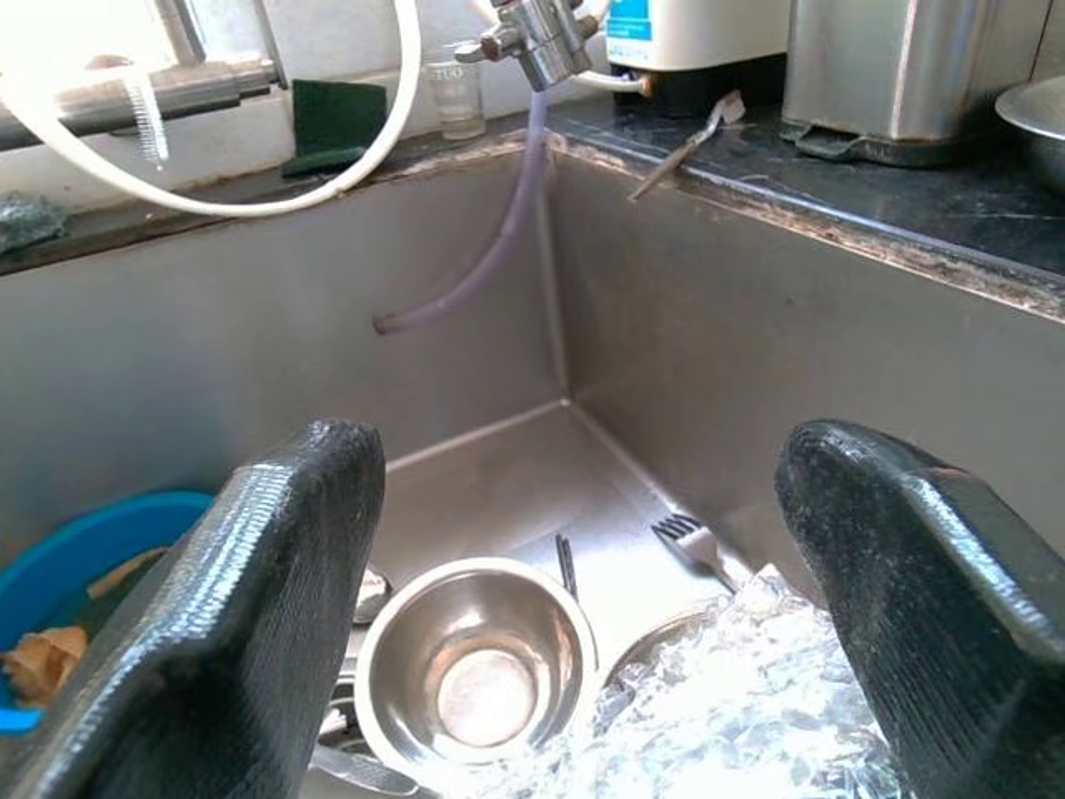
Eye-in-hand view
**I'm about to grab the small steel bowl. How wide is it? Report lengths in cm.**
~12.7 cm

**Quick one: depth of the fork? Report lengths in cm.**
~43.1 cm

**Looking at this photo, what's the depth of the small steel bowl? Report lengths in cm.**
~38.6 cm

